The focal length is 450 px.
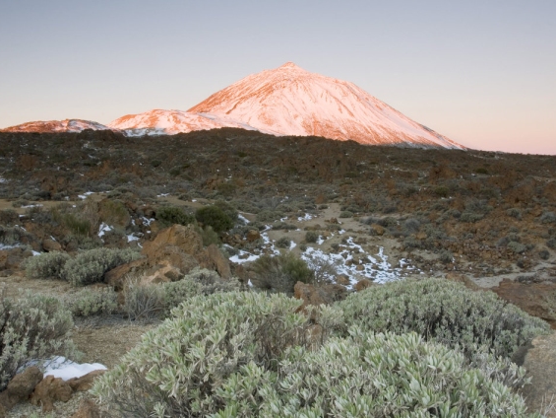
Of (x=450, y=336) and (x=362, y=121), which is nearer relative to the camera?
(x=450, y=336)

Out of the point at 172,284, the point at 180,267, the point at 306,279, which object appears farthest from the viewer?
the point at 306,279

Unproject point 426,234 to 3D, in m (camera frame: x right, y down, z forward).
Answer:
(4.48, 0.76, 13.49)

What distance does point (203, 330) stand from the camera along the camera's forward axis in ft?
6.56

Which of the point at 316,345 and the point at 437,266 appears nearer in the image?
the point at 316,345

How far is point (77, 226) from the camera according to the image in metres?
9.75

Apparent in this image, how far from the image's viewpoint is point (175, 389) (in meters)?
1.71

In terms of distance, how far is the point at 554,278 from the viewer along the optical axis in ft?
32.5

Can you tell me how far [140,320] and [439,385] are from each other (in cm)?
333

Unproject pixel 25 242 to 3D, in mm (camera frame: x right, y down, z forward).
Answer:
(-4738, 617, 8454)

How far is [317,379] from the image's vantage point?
1609 mm

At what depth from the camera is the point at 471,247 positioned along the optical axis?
12.3 metres

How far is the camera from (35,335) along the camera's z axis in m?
3.11

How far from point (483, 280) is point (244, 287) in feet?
20.4

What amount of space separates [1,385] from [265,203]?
15967mm

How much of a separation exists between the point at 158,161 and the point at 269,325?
93.3ft

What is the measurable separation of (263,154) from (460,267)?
22608mm

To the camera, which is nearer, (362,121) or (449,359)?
(449,359)

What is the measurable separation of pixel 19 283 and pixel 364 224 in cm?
1131

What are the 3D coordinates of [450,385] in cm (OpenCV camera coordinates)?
(58, 60, 151)

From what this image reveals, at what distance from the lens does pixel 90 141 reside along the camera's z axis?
34.2 meters

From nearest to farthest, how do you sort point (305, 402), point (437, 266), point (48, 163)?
point (305, 402) < point (437, 266) < point (48, 163)

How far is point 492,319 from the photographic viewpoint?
3254 mm
